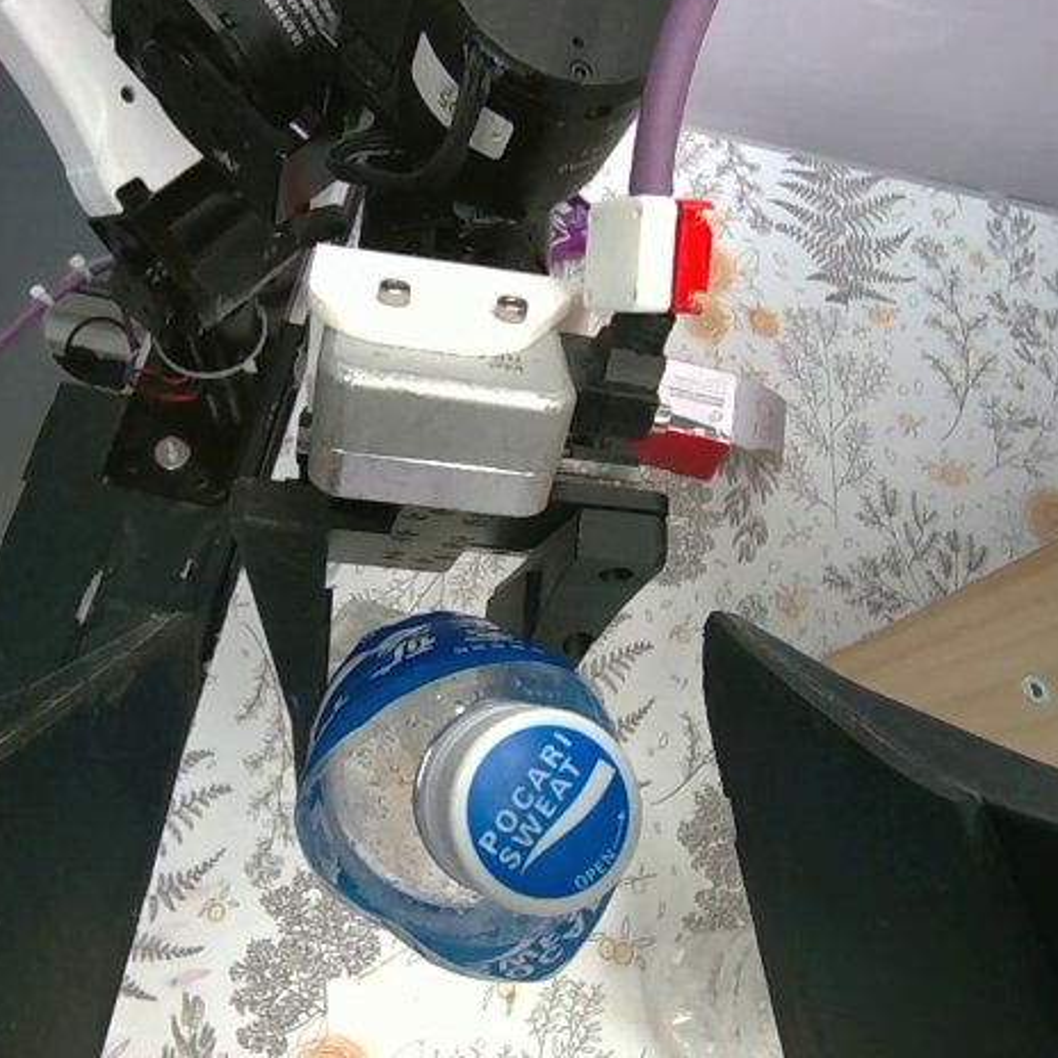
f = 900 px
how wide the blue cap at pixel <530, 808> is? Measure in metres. 0.033
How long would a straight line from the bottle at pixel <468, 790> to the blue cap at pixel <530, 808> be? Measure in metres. 0.009
